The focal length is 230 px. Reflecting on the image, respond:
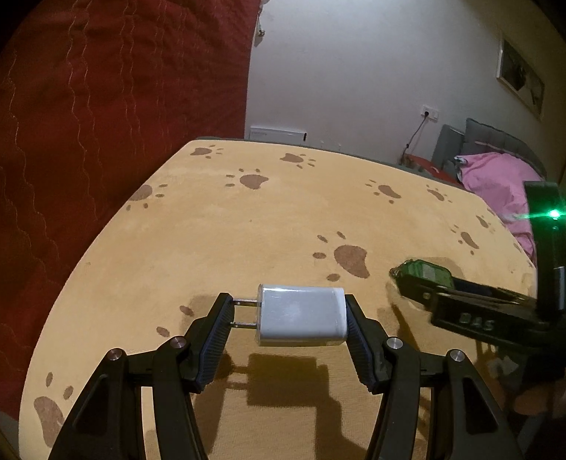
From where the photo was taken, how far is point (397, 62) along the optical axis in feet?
3.799

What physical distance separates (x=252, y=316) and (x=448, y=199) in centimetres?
45.9

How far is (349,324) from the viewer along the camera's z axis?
96mm

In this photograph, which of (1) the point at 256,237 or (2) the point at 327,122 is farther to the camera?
(2) the point at 327,122

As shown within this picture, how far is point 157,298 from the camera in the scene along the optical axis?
156 mm

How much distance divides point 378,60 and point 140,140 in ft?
5.392

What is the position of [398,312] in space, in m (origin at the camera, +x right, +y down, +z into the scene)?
(0.102, 0.072, 0.174)

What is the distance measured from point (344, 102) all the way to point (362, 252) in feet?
5.031

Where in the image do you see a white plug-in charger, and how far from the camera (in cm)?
(303, 317), 9.9 cm

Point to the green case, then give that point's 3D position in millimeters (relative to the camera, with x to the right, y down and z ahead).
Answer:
(428, 271), at (141, 39, 186)

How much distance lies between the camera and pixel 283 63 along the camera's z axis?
4.096 ft

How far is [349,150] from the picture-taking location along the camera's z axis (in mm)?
1608

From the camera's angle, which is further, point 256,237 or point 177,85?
point 177,85

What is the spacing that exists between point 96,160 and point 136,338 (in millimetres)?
201

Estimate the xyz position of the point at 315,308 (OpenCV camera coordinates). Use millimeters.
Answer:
(15, 37, 103)

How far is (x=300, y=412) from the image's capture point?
0.353ft

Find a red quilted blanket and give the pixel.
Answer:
(99, 135)

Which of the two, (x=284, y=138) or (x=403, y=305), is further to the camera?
(x=284, y=138)

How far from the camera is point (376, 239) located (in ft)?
0.814

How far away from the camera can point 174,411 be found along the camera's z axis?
0.137 ft
